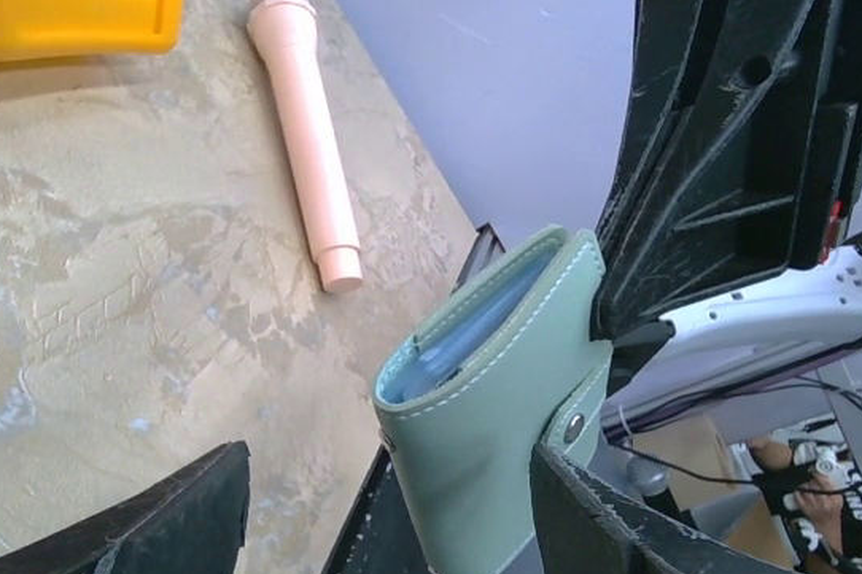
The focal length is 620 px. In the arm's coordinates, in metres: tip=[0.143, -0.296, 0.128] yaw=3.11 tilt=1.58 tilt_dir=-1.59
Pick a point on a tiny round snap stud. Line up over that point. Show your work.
Tiny round snap stud: at (578, 426)
Going straight down, the gripper lands at: (386, 462)
Offset right in the image ≈ 0.044 m
Offset up in the image ≈ 0.021 m
Image right, in the arm's axes = (cos(yaw), sin(yaw)) = (cos(3.11), sin(3.11)) = (-1.000, 0.032)
Image up, in the arm's axes = (-sin(yaw), cos(yaw)) = (-0.032, -1.000)
Move = offset right × image right + offset up × image up = 0.044 × (-1.000, 0.032) + 0.021 × (-0.032, -1.000) = (-0.045, -0.020) m
New position = tip + move = (0.143, -0.296) + (-0.045, -0.020) = (0.098, -0.316) m
Length of the move = √((-0.045)² + (-0.020)²) = 0.049 m
Already lined up (within 0.02 m)? 0.049 ≥ 0.02, so no
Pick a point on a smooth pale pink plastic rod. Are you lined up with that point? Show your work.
Smooth pale pink plastic rod: at (307, 124)
Going straight down, the gripper lands at: (386, 462)
Offset right in the image ≈ 0.013 m, ignoring height (the point only appears left of the landing spot because of the viewpoint)
Offset up in the image ≈ 0.302 m
Image right, in the arm's axes = (cos(yaw), sin(yaw)) = (cos(3.11), sin(3.11)) = (-1.000, 0.032)
Image up, in the arm's axes = (-sin(yaw), cos(yaw)) = (-0.032, -1.000)
Move = offset right × image right + offset up × image up = 0.013 × (-1.000, 0.032) + 0.302 × (-0.032, -1.000) = (-0.023, -0.302) m
New position = tip + move = (0.143, -0.296) + (-0.023, -0.302) = (0.120, -0.598) m
Length of the move = √((-0.023)² + (-0.302)²) = 0.303 m
Lined up (within 0.02 m)? 0.303 ≥ 0.02, so no
